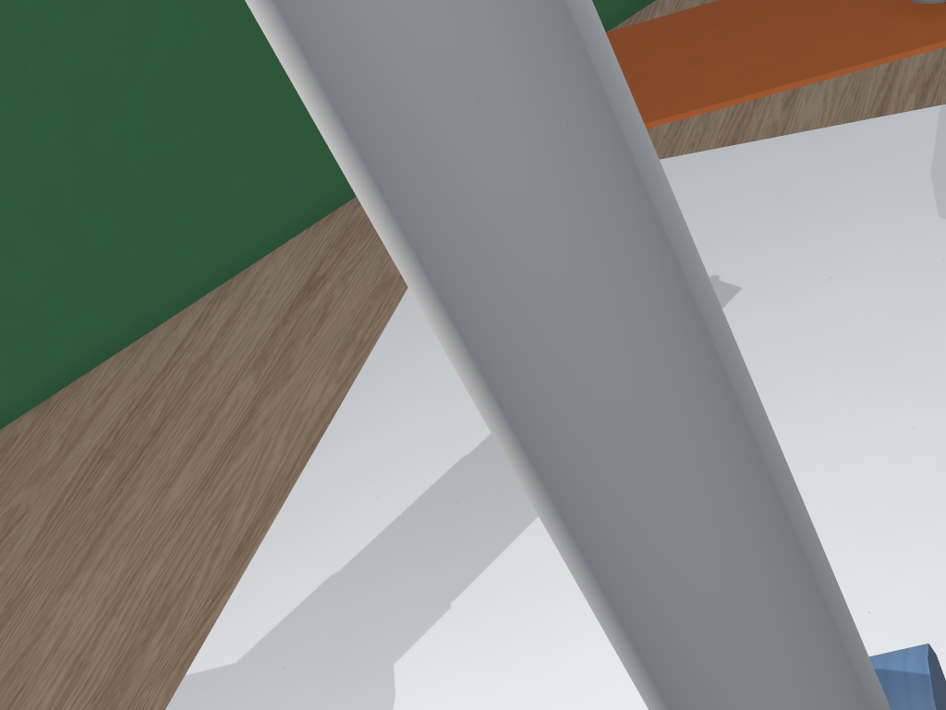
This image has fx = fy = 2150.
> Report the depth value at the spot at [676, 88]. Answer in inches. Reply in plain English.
From where the picture was taken, the spot at [676, 88] is about 69.4 in away.
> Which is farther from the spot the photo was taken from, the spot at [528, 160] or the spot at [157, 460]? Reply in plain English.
Between the spot at [528, 160] and the spot at [157, 460], the more distant from the lens is the spot at [157, 460].
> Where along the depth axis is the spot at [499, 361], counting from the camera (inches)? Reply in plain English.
The estimated depth of the spot at [499, 361] from the camera is 15.3 in.
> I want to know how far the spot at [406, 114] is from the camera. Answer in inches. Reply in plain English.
The depth of the spot at [406, 114] is 13.5 in.
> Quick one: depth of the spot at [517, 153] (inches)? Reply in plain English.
The depth of the spot at [517, 153] is 13.8 in.
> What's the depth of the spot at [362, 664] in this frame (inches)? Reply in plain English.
The camera sees the spot at [362, 664] at a depth of 40.0 in.
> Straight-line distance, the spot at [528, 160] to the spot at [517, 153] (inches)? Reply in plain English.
The vector from the spot at [528, 160] to the spot at [517, 153] has a length of 0.1 in.
